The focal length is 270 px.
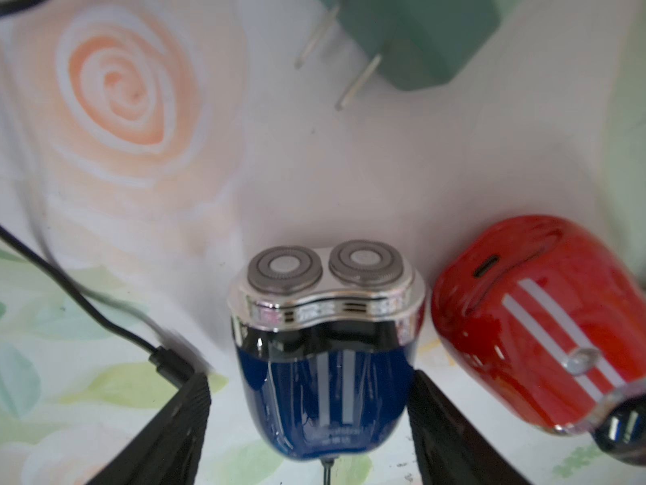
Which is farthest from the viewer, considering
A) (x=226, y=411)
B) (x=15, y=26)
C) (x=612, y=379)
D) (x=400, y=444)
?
(x=400, y=444)

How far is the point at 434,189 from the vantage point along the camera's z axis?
0.305 feet

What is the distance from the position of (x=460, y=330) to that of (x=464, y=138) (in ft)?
0.192

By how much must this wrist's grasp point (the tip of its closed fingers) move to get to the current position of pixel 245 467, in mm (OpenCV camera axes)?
(-35, 57, 40)

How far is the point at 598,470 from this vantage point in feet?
0.585

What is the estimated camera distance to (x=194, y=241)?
0.088m

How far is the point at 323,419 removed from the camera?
0.081 m

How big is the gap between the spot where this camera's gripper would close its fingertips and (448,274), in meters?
0.062

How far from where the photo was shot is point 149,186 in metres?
0.080

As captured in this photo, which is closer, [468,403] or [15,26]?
[15,26]

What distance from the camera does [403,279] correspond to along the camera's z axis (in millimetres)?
74

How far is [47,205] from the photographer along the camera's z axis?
0.078 m

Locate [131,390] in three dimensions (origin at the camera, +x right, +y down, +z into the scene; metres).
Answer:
(-0.078, 0.057, 0.109)

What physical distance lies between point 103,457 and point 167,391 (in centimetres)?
5.0

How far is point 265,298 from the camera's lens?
2.72 inches

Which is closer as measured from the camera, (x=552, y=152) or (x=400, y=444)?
(x=552, y=152)

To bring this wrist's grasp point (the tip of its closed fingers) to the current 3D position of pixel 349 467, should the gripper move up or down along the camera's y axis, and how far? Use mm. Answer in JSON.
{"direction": "down", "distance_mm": 63}

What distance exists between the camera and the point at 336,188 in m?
0.088

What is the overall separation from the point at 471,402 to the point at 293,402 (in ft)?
0.348

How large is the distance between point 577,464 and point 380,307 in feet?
0.663

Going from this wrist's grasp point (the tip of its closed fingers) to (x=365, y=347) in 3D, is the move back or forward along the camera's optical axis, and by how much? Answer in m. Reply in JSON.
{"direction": "back", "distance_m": 0.023}

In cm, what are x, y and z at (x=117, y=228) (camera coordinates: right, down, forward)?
(-6.5, -0.4, 8.3)

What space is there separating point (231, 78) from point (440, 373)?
137 millimetres

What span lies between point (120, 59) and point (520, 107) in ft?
0.379

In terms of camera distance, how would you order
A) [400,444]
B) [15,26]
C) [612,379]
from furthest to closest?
[400,444], [612,379], [15,26]

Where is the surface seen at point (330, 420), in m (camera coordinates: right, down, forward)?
(0.002, 0.049, 0.081)
